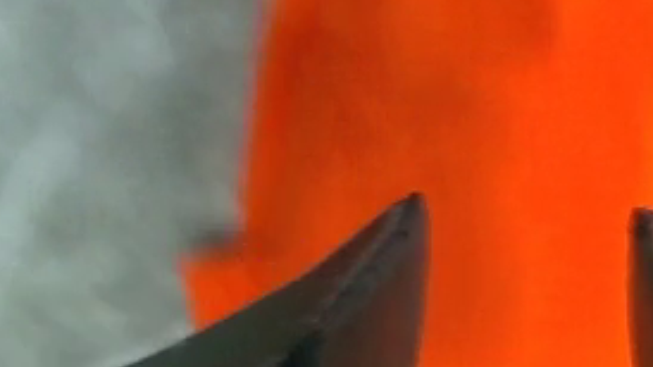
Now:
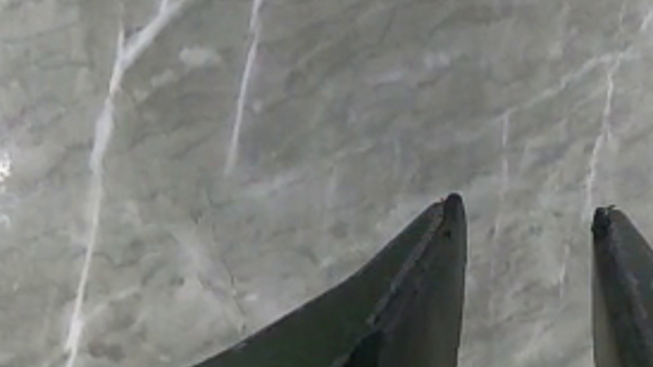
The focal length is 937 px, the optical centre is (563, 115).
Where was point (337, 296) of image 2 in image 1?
on the gripper
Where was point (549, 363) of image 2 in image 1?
out of view
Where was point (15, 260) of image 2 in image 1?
out of view
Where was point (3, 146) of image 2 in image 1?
out of view
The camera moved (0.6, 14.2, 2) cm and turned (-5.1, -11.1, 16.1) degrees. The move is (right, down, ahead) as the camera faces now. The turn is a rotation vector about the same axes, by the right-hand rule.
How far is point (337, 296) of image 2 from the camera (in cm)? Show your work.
In image 1: it moves with the camera, so can't triangulate
Estimated depth ≈ 10.3 cm
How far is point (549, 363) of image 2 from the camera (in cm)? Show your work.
In image 1: out of view, so can't triangulate
Estimated depth ≈ 29.4 cm
